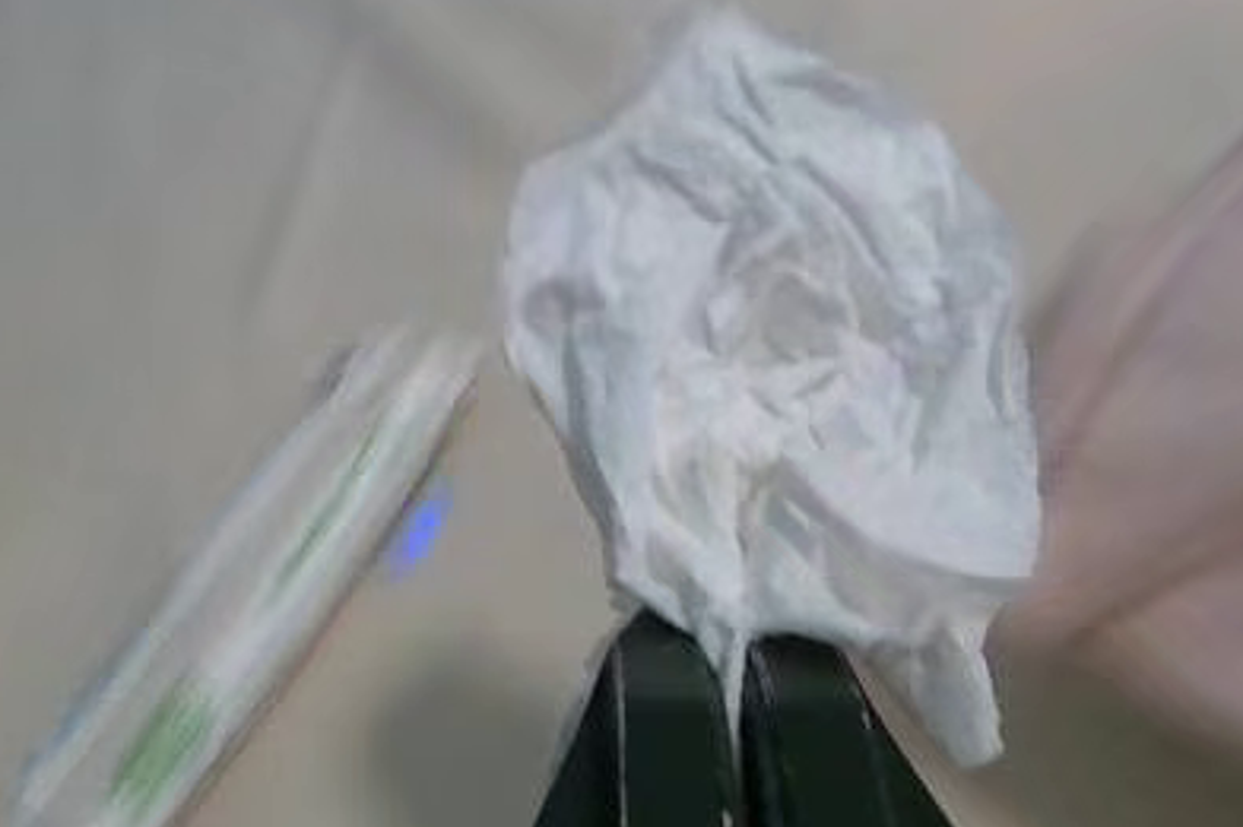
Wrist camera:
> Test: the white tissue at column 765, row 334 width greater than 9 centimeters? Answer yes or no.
no
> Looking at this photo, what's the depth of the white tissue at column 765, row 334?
It's about 11.4 centimeters away.
